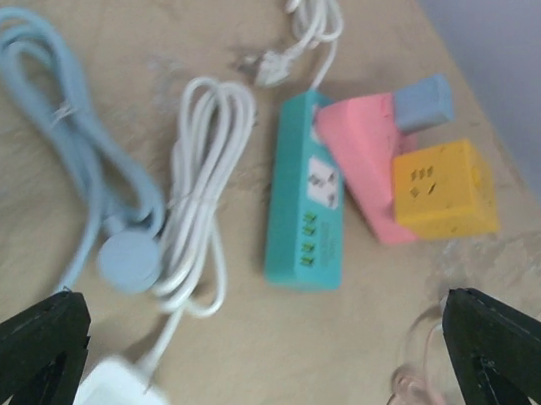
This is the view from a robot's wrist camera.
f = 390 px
Asked to hand over the left-hand one of the two as seen in the picture, which would you give, the blue charger at pixel (x=303, y=252) or the yellow block at pixel (x=443, y=184)?
[A] the yellow block
[B] the blue charger
B
If a plan requires the pink block at pixel (x=356, y=129) to be right of the gripper in the camera view, is that requirement met?
[A] no
[B] yes
B
If this image were projected onto a thin translucent screen, which side of the blue charger at pixel (x=303, y=252) would the yellow block at pixel (x=443, y=184) seem to be on, right or left, to someone standing behind the screen?
[A] left
[B] right
A
In normalised coordinates running from -1 at the left edge to +1 at the right edge, is the pink block at pixel (x=356, y=129)'s horizontal coordinate negative or positive?
[A] negative
[B] positive
B
